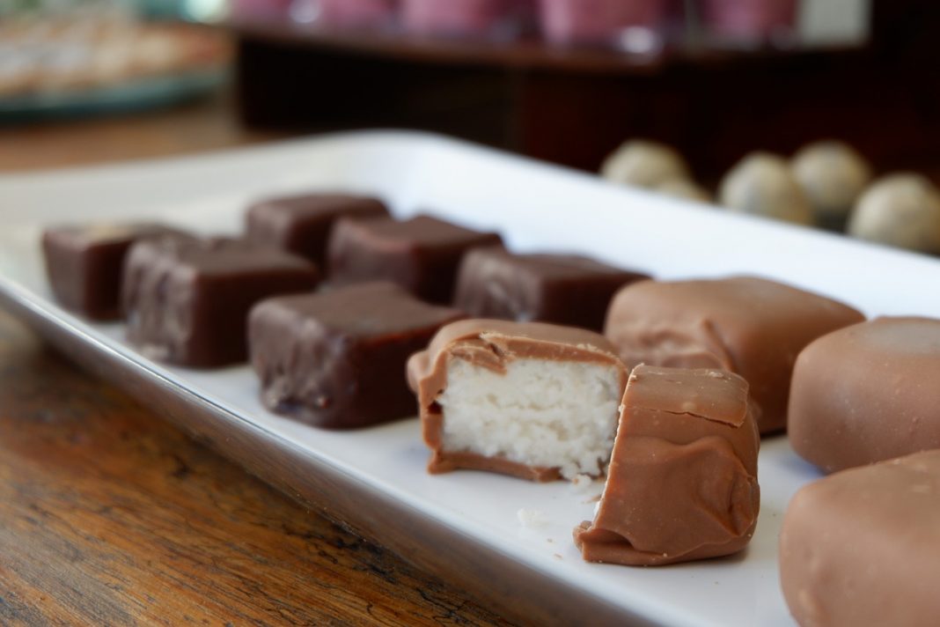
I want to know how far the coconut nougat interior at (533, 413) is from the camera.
About 25.0cm.

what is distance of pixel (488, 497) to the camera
About 24.7cm.

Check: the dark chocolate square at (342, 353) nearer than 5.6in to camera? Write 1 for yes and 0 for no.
0

